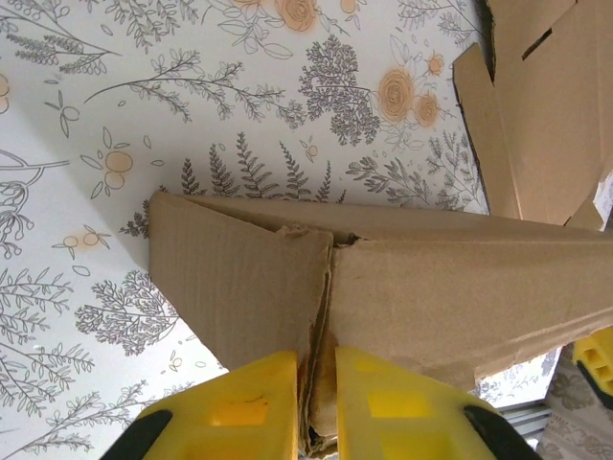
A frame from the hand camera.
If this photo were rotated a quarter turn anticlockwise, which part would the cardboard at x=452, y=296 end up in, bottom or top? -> top
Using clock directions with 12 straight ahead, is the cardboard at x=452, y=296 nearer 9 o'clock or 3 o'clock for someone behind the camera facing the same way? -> 3 o'clock
